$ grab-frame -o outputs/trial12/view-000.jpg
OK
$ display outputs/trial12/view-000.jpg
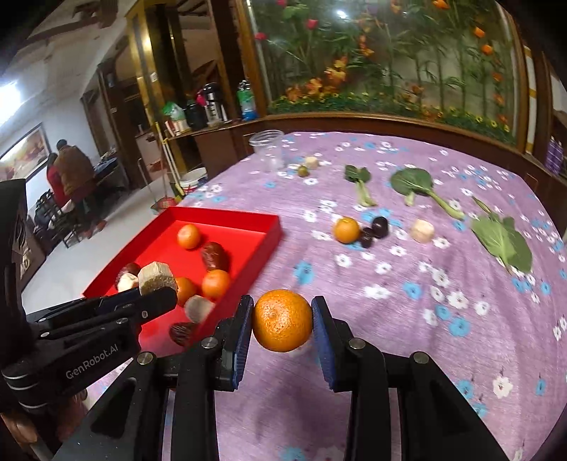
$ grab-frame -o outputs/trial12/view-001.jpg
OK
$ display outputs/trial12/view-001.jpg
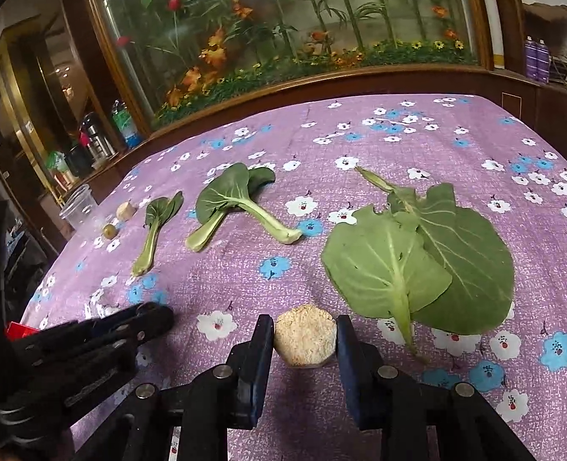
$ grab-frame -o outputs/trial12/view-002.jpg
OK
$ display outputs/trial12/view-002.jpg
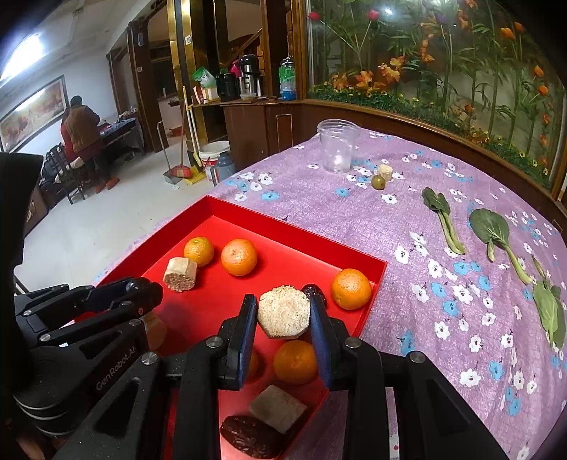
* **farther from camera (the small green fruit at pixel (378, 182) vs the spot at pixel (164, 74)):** spot at pixel (164, 74)
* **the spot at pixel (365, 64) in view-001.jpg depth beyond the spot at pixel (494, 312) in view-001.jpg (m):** 0.824
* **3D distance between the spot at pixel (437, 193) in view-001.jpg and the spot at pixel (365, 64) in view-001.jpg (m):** 1.054
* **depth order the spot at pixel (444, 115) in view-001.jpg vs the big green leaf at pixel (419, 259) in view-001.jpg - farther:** spot at pixel (444, 115) in view-001.jpg
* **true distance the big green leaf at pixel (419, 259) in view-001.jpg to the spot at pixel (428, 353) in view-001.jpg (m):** 0.056
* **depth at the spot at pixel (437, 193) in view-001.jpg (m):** 0.177
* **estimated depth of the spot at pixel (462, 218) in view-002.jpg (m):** 0.268
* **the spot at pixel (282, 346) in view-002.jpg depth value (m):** 0.143
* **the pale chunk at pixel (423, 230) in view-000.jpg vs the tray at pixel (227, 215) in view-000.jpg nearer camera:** pale chunk
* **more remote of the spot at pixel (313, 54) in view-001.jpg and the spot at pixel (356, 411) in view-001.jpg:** spot at pixel (313, 54) in view-001.jpg
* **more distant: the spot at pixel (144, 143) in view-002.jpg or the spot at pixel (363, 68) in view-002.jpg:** spot at pixel (144, 143) in view-002.jpg
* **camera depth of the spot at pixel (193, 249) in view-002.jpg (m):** 0.210
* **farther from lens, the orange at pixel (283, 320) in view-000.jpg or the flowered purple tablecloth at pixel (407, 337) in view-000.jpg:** flowered purple tablecloth
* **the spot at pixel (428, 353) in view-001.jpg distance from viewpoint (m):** 0.106
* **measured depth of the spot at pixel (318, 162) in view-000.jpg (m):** 0.476
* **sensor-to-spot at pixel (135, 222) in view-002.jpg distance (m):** 1.590
